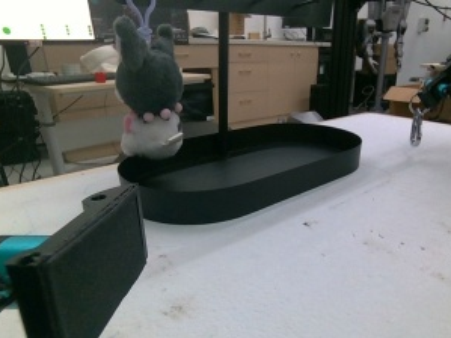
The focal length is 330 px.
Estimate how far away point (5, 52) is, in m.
1.42
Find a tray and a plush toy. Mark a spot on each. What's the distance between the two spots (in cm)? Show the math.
Tray: at (234, 171), depth ≈ 37.8 cm
Plush toy: at (148, 71), depth ≈ 28.4 cm
Difference across the image ≈ 10.7 cm
Depth difference = 37.8 - 28.4 = 9.4 cm
Distance = sqrt(difference across the image^2 + depth difference^2) = sqrt(10.7^2 + 9.4^2) = 14.2 cm
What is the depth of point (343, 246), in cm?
23.5
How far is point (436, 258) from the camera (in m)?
0.22
